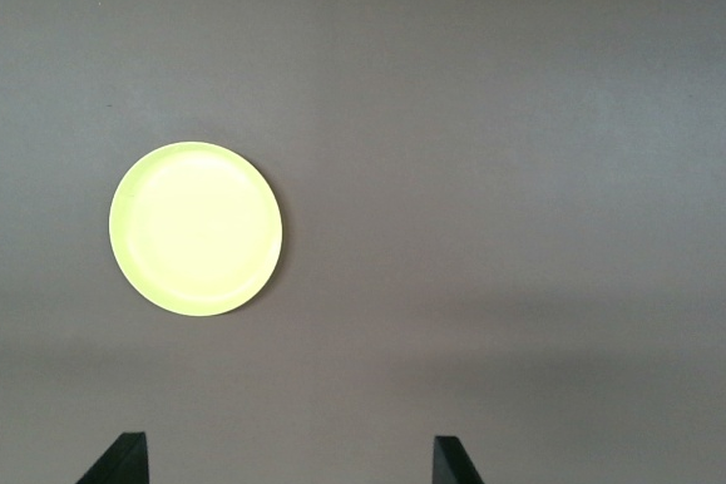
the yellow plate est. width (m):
0.18
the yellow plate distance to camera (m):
0.52
